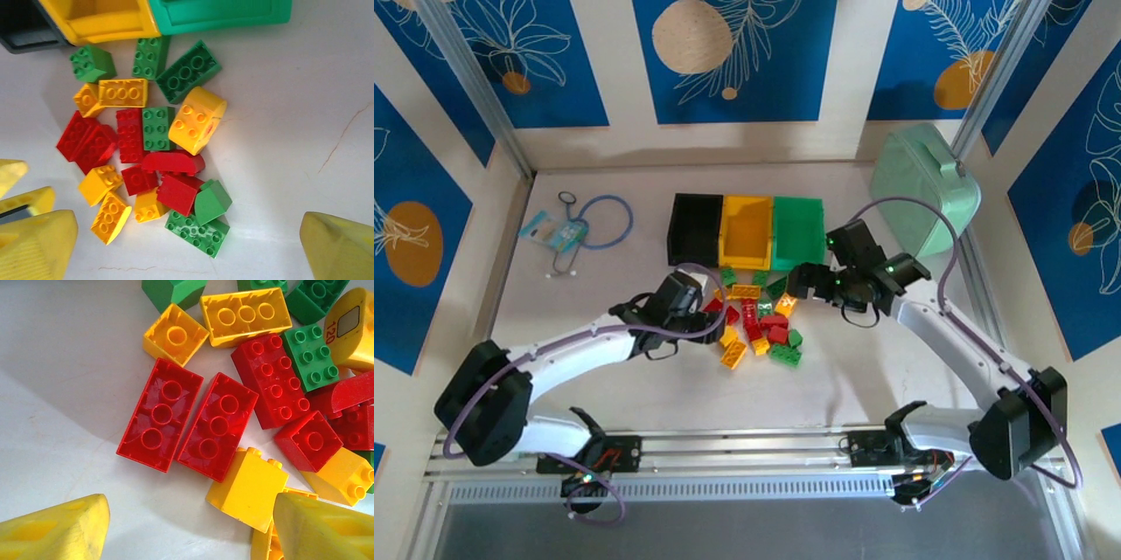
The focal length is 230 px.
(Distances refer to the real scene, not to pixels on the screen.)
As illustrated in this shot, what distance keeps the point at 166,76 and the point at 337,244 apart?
0.689 ft

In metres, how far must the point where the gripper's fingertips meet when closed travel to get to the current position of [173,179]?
0.141

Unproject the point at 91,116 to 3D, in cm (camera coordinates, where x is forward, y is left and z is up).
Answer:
(29.5, 12.2, 3.1)

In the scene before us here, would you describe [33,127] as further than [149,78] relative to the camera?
Yes

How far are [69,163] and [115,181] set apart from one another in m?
0.096

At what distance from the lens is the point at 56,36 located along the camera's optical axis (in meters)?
0.274

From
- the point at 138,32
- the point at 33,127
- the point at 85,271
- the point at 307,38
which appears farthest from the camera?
the point at 33,127

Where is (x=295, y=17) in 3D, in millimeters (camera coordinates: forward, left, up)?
(211, -102, 114)

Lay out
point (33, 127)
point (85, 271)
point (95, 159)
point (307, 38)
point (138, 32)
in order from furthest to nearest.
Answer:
1. point (33, 127)
2. point (85, 271)
3. point (95, 159)
4. point (138, 32)
5. point (307, 38)

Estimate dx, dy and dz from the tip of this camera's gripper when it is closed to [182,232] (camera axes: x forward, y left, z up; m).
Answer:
(0.153, 0.005, -0.067)

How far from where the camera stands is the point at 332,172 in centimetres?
20.7

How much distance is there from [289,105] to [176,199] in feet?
0.471

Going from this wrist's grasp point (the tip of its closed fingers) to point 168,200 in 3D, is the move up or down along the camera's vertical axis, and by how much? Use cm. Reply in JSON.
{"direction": "down", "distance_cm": 2.9}

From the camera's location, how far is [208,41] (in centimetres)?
24.4

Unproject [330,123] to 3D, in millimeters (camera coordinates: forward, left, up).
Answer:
(205, -131, 15)

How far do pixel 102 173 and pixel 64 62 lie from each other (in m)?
0.174

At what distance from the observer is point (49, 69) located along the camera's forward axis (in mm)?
337

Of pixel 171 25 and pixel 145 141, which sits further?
pixel 145 141

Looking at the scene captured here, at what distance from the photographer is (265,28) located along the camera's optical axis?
222 mm

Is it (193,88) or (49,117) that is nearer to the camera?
(193,88)

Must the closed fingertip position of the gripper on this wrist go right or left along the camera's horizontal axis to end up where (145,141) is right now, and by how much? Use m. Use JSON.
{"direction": "left", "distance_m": 0.046}

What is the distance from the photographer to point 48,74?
33.9 centimetres

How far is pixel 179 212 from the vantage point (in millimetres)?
242

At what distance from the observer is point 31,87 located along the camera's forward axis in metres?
0.355

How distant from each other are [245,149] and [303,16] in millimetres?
135

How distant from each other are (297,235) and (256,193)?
0.181ft

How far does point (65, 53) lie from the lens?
0.323 m
